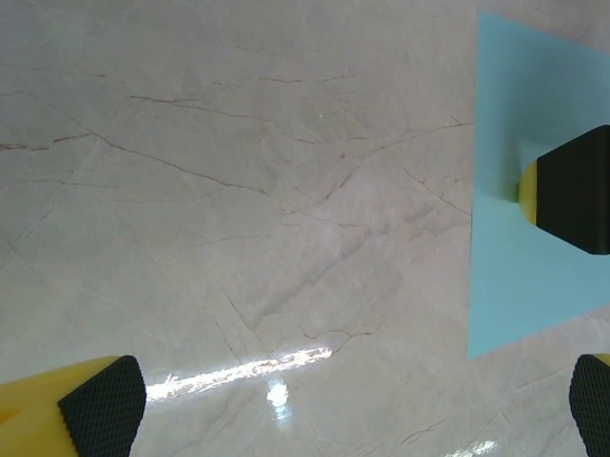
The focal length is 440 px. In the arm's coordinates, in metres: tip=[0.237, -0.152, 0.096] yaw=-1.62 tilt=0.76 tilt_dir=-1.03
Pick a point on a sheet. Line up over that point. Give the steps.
Sheet: at (537, 86)
Spot straight below the gripper: (213, 299)
Error right in the picture ≈ 0.202 m
Error up in the picture ≈ 0.099 m
Picture right, in the arm's axes = (cos(yaw), sin(yaw)) = (cos(-1.62), sin(-1.62)) = (-0.049, -0.999)
Picture up, in the arm's axes = (-sin(yaw), cos(yaw)) = (0.999, -0.049)
Move = error right × picture right + error up × picture up = 0.202 × (-0.049, -0.999) + 0.099 × (0.999, -0.049) = (0.089, -0.207) m
New position = tip + move = (0.237, -0.152) + (0.089, -0.207) = (0.326, -0.359) m
Length of the move = √(0.089² + (-0.207)²) = 0.225 m
Lined up already (within 0.02 m)? 0.225 ≥ 0.02, so no
